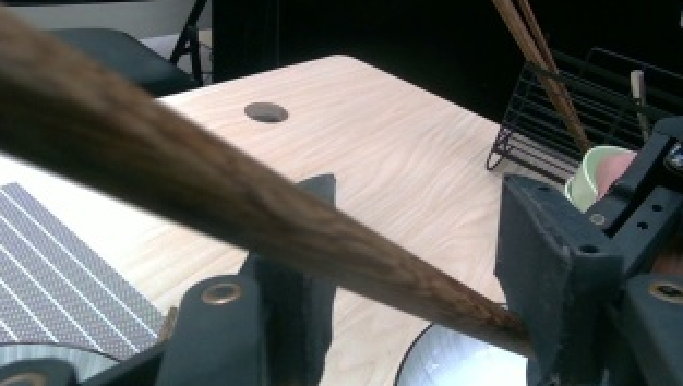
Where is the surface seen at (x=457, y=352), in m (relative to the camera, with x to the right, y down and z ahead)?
(0.070, 0.096, 0.283)

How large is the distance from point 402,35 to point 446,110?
707mm

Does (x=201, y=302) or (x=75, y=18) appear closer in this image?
(x=201, y=302)

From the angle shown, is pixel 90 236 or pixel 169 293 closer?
pixel 169 293

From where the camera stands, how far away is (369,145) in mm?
524

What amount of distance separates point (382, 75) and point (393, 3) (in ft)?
2.147

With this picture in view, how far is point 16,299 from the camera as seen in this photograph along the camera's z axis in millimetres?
291

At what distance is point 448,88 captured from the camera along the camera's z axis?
1231 mm

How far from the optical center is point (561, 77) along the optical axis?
17.23 inches

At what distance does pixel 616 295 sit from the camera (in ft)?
0.231

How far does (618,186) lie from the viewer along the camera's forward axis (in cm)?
15.8

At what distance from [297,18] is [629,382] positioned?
1.595 m

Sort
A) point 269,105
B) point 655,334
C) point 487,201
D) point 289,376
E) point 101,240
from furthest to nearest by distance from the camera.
point 269,105
point 487,201
point 101,240
point 289,376
point 655,334

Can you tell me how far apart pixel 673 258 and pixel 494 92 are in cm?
103.7

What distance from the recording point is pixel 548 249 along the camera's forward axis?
7.7cm

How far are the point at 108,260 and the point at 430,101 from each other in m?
0.473

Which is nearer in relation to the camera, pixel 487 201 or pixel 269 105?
pixel 487 201

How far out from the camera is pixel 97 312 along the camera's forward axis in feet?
0.960

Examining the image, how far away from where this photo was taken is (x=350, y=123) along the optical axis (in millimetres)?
558

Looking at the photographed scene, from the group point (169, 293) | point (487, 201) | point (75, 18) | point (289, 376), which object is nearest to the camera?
point (289, 376)

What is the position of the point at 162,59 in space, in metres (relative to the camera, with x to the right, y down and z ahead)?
(-0.423, -0.317, 1.141)

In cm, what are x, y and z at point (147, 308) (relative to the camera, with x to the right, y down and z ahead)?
(-12.0, 7.1, 30.1)
